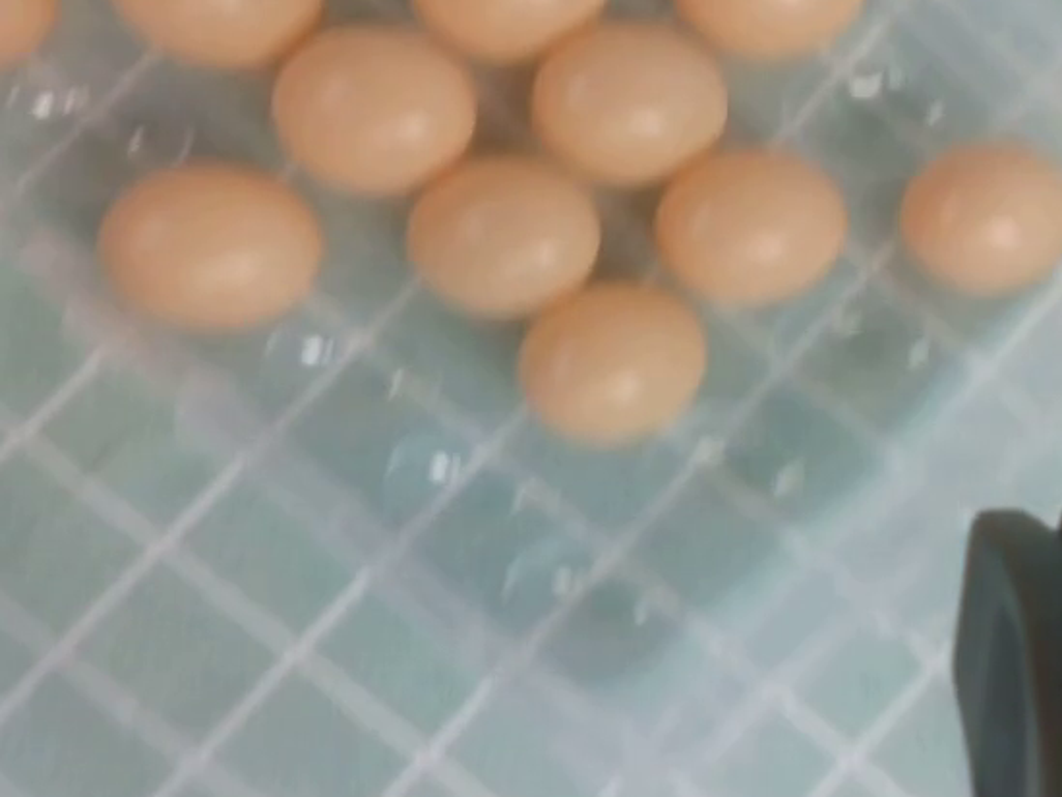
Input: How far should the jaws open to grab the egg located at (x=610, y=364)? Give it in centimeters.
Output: Roughly 5.1 centimeters.
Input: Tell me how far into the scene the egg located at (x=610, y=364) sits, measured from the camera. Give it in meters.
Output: It's roughly 0.295 meters from the lens.
